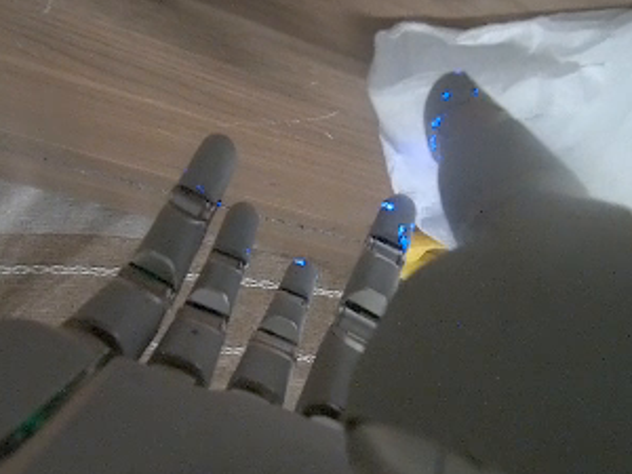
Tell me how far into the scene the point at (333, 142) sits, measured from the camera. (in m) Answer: Roughly 0.269m.
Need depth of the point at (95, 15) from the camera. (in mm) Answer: Roughly 192mm.
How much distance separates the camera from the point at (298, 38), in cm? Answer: Roughly 17.9cm.
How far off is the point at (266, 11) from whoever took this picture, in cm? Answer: Roughly 16.8cm.
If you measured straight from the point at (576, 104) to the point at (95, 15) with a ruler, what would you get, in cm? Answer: Roughly 18.1cm.
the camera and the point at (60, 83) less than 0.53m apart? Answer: Yep.
